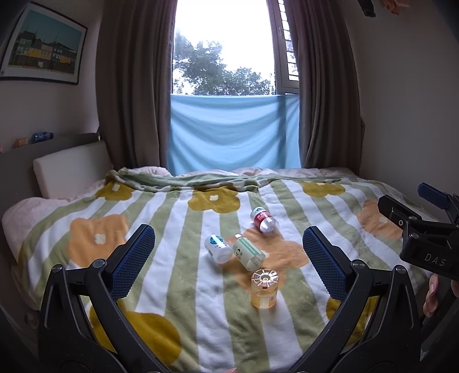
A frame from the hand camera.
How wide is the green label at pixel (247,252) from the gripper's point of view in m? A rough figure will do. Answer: 0.06
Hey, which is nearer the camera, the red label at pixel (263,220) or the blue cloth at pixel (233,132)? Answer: red label
